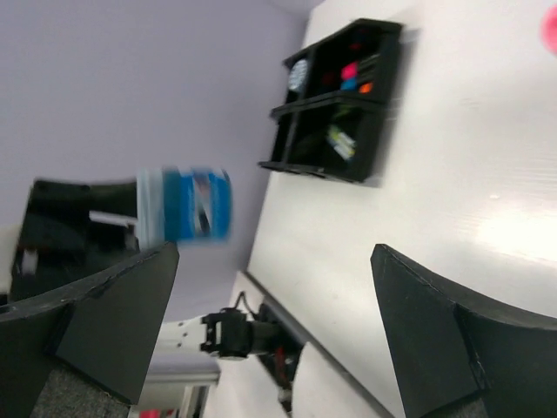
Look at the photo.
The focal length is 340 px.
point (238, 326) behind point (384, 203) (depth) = 12 centimetres
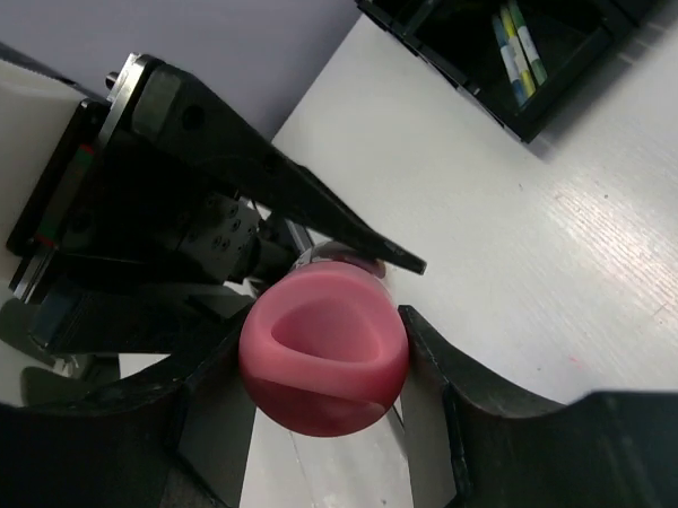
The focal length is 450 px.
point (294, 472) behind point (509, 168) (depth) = 10 centimetres
